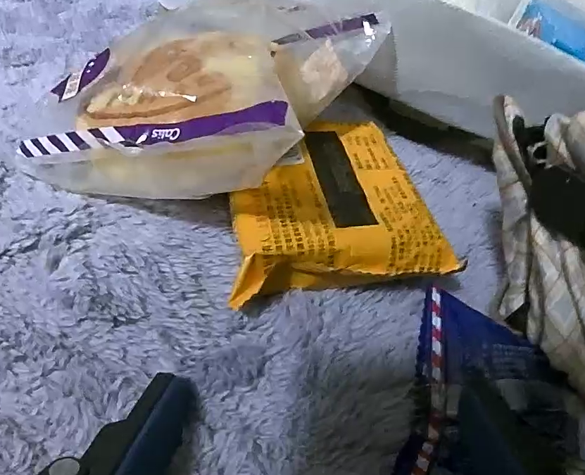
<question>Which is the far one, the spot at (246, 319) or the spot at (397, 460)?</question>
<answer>spot at (246, 319)</answer>
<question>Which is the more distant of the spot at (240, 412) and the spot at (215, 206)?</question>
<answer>spot at (215, 206)</answer>
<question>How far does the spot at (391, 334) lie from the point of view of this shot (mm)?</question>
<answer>136</answer>
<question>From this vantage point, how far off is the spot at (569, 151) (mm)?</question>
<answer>101</answer>
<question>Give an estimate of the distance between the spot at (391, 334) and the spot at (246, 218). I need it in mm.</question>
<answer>60</answer>
